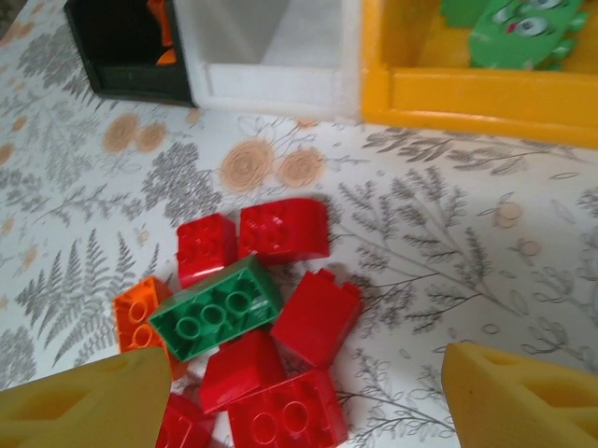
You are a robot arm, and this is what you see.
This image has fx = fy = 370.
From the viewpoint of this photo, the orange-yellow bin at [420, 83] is seventeen centimetres away.
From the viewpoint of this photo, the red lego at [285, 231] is twenty centimetres away.
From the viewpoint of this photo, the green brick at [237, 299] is nineteen centimetres away.
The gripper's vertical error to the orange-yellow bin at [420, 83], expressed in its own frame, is six centimetres up.
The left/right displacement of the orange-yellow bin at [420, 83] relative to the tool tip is five centimetres to the right.
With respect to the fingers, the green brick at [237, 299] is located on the left.
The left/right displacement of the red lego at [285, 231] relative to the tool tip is one centimetre to the left.
